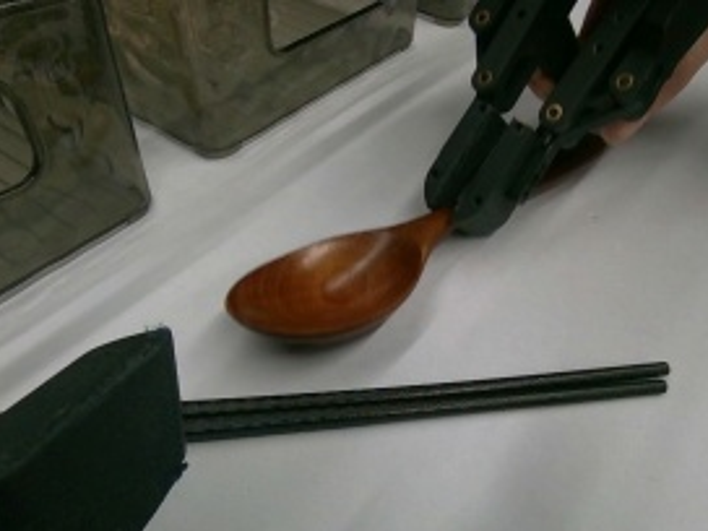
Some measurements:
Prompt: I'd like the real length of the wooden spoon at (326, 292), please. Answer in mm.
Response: ~60 millimeters

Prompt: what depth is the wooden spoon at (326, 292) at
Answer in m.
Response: ~0.167 meters

